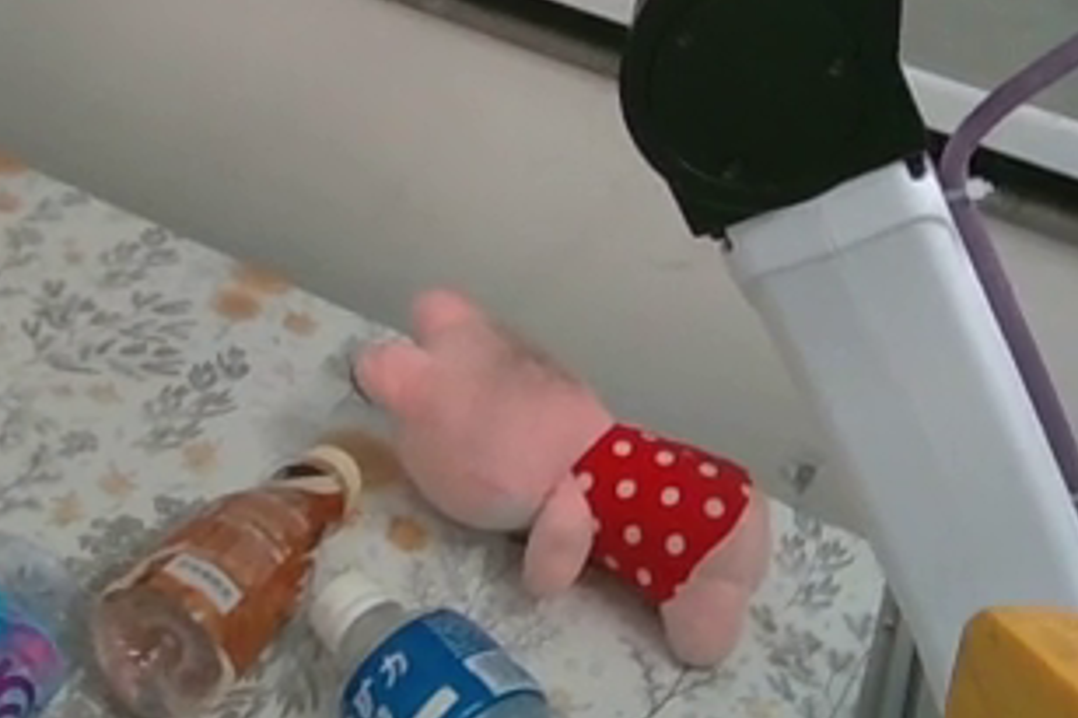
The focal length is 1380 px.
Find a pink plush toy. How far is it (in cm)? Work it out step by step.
Location: (509, 443)
Edges: (358, 359), (752, 601)
Size in the image = √((752 − 358)² + (601 − 359)²) = 462 px
Actual size ≈ 20.3 cm
Distance = focal length × actual size / size in the image = 1380 × 20.3 / 462 = 60.6 cm
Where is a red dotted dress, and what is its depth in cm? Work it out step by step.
Location: (666, 502)
Edges: (592, 445), (709, 551)
Size in the image = √((709 − 592)² + (551 − 445)²) = 158 px
Actual size ≈ 6.8 cm
Distance = focal length × actual size / size in the image = 1380 × 6.8 / 158 = 59.4 cm
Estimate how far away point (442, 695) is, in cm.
47.2
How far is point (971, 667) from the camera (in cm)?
9.0
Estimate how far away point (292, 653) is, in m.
0.55
